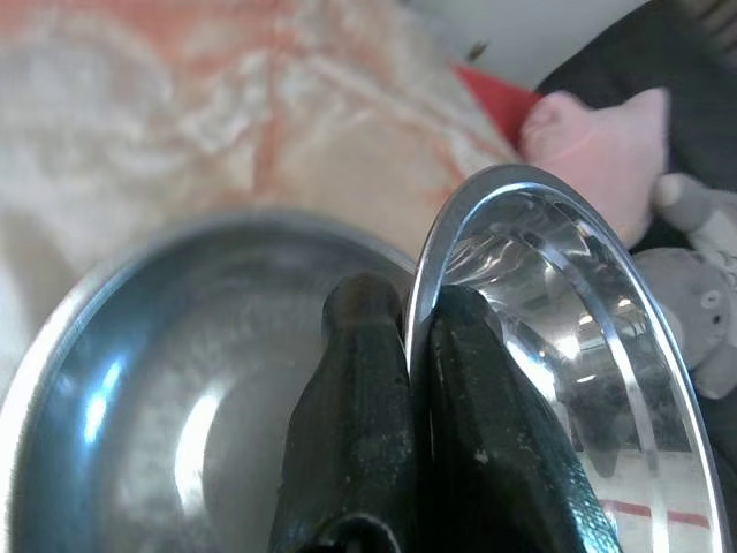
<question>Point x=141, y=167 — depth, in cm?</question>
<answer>20.5</answer>
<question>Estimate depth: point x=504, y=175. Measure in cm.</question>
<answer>11.7</answer>
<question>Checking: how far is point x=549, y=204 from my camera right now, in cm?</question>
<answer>14.1</answer>
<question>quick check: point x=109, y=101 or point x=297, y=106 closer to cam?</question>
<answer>point x=109, y=101</answer>
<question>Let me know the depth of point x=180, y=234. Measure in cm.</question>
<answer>15.9</answer>
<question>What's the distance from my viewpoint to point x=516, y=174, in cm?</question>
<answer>12.1</answer>
